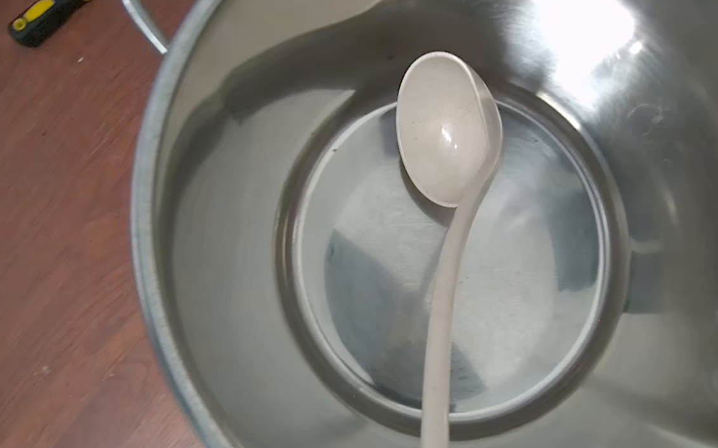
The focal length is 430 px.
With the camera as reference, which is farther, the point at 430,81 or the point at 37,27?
the point at 37,27

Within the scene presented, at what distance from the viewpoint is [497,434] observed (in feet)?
0.907

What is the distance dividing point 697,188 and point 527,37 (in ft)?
0.417

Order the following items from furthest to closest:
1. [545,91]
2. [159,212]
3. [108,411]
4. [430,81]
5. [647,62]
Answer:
[108,411], [545,91], [430,81], [647,62], [159,212]

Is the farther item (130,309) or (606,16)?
(130,309)

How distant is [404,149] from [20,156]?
289 millimetres

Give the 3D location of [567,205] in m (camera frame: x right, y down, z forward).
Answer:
(0.157, -0.013, 0.302)

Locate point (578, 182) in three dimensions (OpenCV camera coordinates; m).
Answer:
(0.165, -0.030, 0.303)

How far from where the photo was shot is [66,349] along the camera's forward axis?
347mm

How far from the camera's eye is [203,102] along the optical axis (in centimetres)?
19.9

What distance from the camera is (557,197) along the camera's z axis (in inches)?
11.98

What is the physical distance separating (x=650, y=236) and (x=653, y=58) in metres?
0.104

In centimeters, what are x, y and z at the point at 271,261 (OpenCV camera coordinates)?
(-5.7, 2.5, 31.4)

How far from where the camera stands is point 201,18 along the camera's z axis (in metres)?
0.183

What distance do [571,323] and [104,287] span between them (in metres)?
0.341

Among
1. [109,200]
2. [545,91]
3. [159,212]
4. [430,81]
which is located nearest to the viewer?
[159,212]

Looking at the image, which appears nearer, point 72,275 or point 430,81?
point 430,81

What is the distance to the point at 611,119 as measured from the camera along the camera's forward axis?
0.253m

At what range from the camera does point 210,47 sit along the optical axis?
191 millimetres

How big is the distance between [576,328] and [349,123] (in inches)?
8.69

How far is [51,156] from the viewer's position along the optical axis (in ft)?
1.223

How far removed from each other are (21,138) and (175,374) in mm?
303

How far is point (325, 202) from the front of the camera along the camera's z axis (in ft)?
1.087
